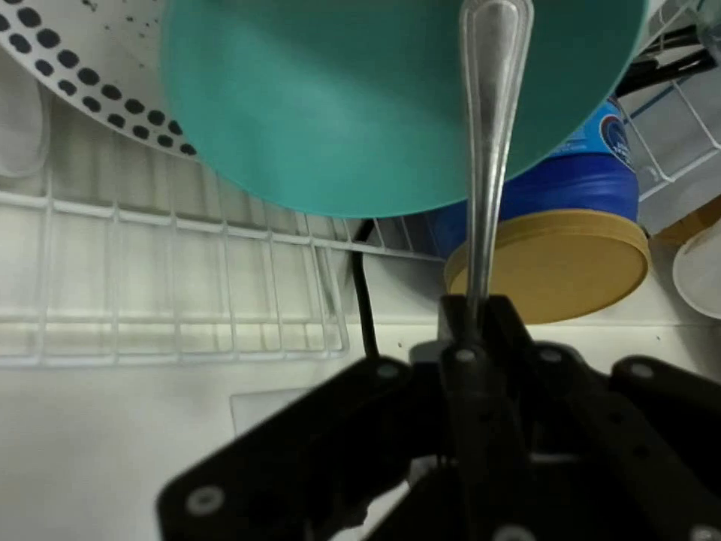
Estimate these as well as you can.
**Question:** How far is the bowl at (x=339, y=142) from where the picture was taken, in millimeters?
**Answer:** 274

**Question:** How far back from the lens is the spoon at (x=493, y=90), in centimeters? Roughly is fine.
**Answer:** 15

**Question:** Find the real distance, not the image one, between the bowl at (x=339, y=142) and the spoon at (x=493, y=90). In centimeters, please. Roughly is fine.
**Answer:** 14

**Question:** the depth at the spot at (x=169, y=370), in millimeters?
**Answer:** 339

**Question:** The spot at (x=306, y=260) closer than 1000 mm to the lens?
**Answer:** Yes.

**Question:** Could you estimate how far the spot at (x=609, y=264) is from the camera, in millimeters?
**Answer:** 394

